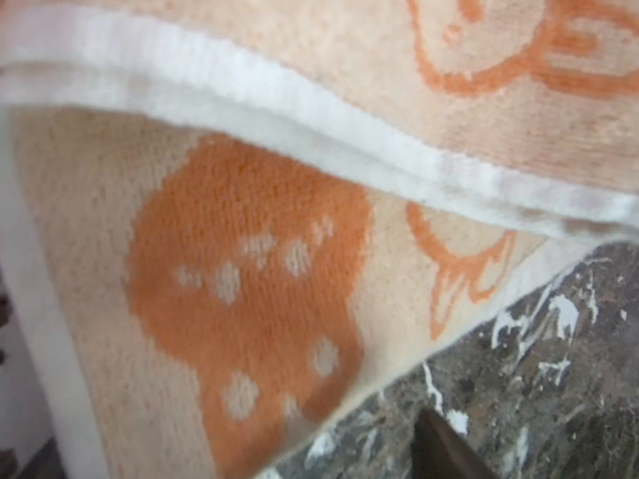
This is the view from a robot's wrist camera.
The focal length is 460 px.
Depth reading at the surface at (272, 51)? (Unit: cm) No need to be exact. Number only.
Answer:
6
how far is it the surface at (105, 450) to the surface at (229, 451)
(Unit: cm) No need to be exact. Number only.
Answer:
2
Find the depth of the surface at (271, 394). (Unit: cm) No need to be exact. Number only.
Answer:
9
